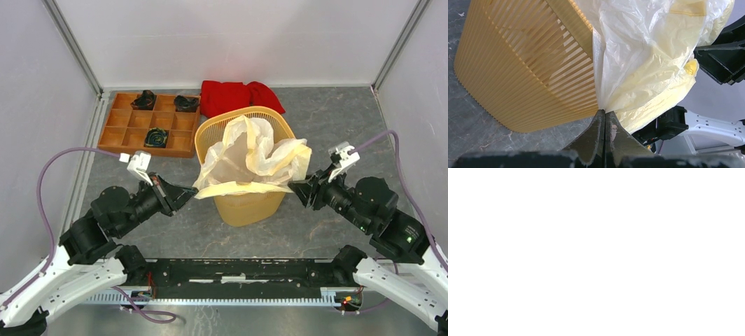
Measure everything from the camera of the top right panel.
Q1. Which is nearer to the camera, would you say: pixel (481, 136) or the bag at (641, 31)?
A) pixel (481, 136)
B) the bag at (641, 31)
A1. B

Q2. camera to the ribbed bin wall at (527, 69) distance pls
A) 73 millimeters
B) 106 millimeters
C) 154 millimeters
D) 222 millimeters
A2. D

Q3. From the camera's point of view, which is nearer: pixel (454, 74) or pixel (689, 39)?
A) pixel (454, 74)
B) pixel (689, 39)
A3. B

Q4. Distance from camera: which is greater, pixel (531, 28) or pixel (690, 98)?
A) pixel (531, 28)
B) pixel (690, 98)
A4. B

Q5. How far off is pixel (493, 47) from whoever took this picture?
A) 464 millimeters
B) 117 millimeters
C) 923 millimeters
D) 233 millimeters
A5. D

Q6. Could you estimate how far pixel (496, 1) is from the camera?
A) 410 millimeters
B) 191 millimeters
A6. B

